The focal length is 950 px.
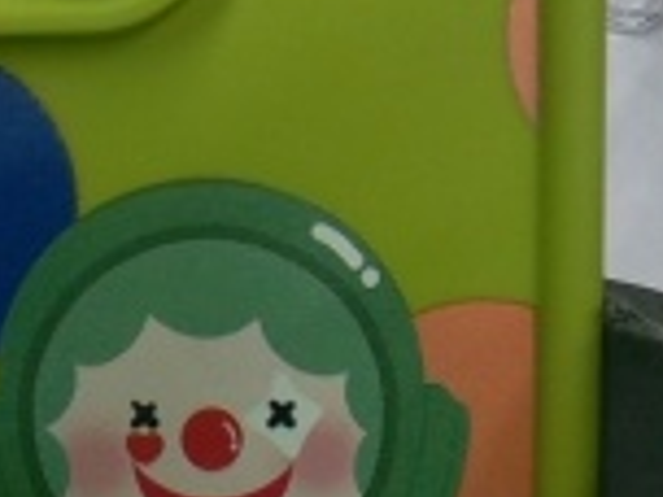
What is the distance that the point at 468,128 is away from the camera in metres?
0.09

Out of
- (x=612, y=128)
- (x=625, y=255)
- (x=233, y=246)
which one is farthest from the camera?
(x=612, y=128)

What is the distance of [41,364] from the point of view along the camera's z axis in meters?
0.08

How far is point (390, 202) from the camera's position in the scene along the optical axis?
84 millimetres

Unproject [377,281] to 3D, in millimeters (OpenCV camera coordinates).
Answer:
(3, 3, 84)

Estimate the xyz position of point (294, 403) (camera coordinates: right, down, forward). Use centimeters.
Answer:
(-0.3, 1.3, 8.2)

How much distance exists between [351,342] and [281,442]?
1.0 cm

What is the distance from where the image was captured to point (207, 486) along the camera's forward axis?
8.0 cm

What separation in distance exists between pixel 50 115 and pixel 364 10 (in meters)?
0.03

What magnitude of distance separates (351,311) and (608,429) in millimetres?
26

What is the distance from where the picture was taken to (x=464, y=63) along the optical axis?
85mm

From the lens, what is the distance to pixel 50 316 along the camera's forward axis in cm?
7.8

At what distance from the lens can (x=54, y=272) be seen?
0.08 meters

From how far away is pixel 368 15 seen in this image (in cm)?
8.3

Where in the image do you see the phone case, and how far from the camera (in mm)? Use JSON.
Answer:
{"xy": [202, 281], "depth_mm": 80}

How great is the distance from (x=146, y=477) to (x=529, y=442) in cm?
3.4

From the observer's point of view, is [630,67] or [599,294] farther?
[630,67]

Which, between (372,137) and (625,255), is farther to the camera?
(625,255)
